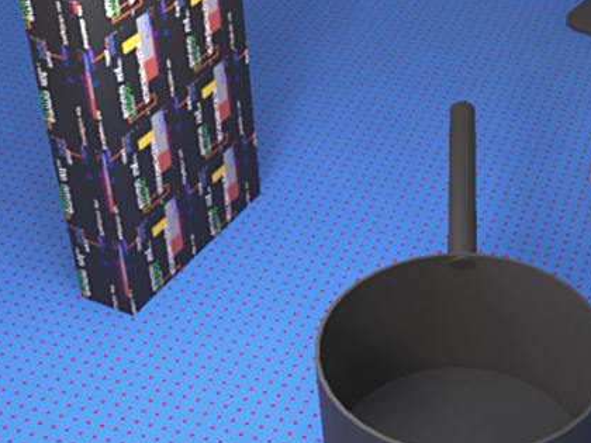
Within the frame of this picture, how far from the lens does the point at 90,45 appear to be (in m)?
0.90

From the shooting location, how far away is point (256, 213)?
3.786ft

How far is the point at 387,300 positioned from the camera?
0.91 m

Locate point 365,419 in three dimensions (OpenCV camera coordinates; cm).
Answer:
(5.2, 14.9, 93.0)

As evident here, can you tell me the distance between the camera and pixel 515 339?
0.93m

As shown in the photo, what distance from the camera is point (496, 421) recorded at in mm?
919

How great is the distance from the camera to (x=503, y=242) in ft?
3.60

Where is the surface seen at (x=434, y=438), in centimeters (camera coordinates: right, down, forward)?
(10.2, 16.0, 91.0)

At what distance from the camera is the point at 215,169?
1.09 metres

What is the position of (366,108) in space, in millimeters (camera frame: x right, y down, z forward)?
(74, -118, 1289)

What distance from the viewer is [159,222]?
3.415ft

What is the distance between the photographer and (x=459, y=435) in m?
0.91
